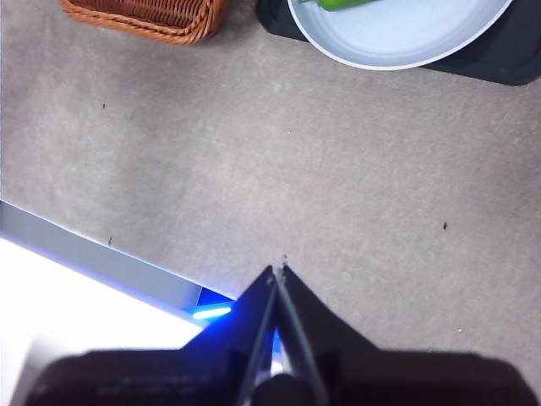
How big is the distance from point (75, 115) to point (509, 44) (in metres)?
0.464

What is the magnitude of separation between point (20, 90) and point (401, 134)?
48.2 centimetres

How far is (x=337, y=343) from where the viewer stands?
0.081 metres

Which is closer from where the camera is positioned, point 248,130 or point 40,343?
point 248,130

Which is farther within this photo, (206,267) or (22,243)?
(22,243)

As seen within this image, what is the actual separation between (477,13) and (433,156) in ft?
0.392

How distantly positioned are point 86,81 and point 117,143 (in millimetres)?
94

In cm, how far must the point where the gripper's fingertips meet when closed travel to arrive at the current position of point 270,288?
1.5

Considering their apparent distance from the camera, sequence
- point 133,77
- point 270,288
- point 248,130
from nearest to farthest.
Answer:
point 270,288 < point 248,130 < point 133,77

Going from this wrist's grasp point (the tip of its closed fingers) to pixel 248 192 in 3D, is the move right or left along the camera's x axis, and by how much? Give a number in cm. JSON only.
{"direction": "left", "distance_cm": 3.0}

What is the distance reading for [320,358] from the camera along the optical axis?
2.77 inches

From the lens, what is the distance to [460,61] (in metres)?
0.327

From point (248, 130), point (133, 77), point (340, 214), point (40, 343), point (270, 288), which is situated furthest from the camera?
point (40, 343)

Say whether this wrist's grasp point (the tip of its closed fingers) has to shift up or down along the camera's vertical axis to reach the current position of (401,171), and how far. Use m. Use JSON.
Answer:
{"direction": "up", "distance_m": 0.057}

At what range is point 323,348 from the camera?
0.078m

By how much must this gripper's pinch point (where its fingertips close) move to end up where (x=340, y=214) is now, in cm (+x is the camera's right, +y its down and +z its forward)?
(5.8, -1.8, 23.1)

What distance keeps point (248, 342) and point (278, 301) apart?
0.032 m

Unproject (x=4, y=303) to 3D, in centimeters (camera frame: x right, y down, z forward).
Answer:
(-34.9, 13.0, 48.8)

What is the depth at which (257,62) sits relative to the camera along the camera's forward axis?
0.392 metres

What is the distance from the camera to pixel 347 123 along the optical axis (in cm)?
35.8

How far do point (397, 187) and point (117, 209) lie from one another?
0.306m

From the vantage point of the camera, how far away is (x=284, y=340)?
111 mm

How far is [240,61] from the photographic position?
1.307ft

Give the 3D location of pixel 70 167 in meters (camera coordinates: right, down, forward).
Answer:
(-0.250, -0.041, 0.464)

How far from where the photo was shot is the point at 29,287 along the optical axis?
0.476m

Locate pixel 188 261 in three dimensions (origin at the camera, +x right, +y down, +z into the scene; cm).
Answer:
(-9.3, 6.3, 40.2)

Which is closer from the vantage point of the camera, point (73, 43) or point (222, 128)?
point (222, 128)
